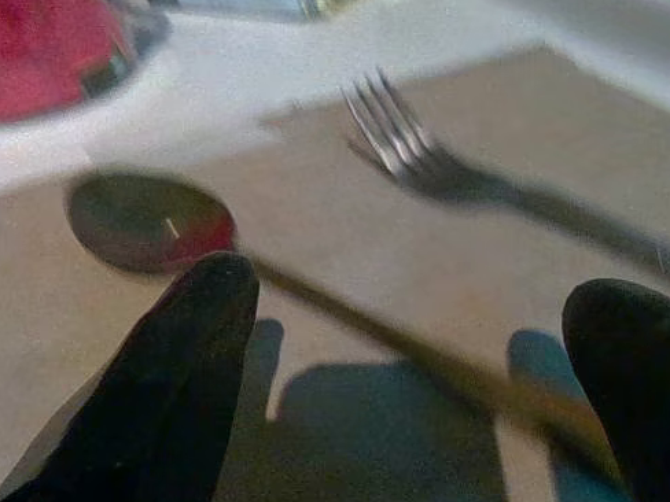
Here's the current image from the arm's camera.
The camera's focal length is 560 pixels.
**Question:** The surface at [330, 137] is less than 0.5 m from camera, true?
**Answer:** yes

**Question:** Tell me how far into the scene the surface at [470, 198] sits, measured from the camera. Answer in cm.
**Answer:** 18.1 cm

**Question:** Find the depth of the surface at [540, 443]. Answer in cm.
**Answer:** 11.6 cm

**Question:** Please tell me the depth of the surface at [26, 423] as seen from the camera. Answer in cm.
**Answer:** 13.8 cm

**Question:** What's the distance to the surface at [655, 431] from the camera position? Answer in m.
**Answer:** 0.070 m

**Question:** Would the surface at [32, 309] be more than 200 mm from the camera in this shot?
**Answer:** no

